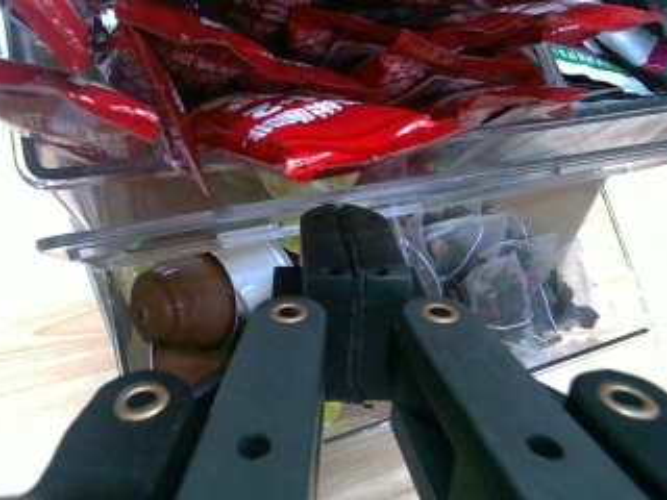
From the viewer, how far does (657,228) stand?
426mm

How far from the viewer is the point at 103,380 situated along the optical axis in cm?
25.1

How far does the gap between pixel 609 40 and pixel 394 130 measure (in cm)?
14.6

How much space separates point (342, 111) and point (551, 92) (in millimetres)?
43

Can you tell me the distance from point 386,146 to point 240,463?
0.147 ft

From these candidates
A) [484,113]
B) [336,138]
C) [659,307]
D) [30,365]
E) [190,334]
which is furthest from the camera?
[659,307]

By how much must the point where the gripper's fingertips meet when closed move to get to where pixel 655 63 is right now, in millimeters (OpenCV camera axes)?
(110, -68, 53)

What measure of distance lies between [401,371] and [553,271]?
0.718 feet

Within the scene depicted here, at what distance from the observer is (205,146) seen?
86 millimetres

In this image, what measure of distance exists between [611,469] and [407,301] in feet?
0.143

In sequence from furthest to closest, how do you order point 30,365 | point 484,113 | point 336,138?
point 30,365, point 484,113, point 336,138

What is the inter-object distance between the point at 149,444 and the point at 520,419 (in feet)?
0.145

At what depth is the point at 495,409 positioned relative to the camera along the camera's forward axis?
5.7 centimetres

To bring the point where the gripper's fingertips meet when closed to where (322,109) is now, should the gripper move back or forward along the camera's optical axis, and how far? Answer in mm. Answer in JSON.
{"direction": "back", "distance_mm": 39}

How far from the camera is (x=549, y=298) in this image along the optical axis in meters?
0.263

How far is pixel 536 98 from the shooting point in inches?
3.28

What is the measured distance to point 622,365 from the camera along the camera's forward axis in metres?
0.324

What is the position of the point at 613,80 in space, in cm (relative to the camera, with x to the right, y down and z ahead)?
(9.6, -5.9, 16.1)

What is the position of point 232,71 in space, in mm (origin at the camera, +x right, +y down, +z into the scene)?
(-19, -33, 83)

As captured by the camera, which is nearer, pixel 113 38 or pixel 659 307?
pixel 113 38

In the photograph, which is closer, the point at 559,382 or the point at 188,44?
the point at 188,44

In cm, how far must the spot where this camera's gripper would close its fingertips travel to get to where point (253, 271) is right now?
10.5

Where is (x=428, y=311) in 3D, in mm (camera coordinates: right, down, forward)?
(16, 11, 80)

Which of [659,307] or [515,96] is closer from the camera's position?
[515,96]

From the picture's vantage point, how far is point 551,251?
0.269m

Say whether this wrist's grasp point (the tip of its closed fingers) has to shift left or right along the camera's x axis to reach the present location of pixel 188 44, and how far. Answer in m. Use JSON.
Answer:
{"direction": "left", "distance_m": 0.028}

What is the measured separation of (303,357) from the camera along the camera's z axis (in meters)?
0.067
